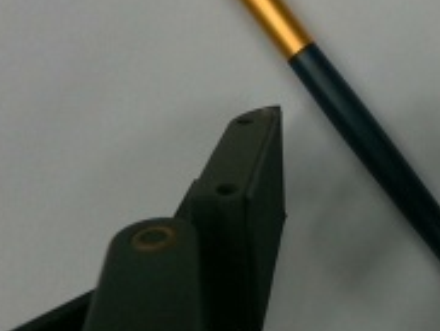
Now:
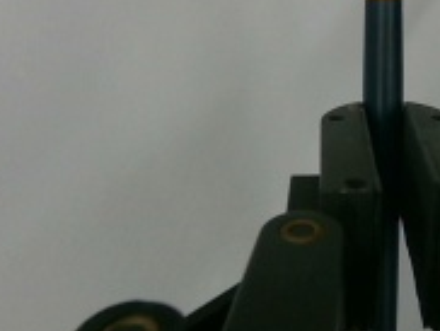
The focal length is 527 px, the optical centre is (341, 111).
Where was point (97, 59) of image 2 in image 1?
out of view
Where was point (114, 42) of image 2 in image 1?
out of view
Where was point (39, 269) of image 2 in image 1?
out of view
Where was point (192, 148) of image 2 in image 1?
[150, 91]
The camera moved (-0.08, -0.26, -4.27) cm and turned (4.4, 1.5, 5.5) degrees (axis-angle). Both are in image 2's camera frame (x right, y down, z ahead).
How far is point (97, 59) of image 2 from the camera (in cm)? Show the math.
Match in image 1: out of view, so can't triangulate
Estimated depth ~ 16.5 cm
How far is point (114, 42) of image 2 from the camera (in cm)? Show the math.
Match in image 1: out of view, so can't triangulate
Estimated depth ~ 16.6 cm
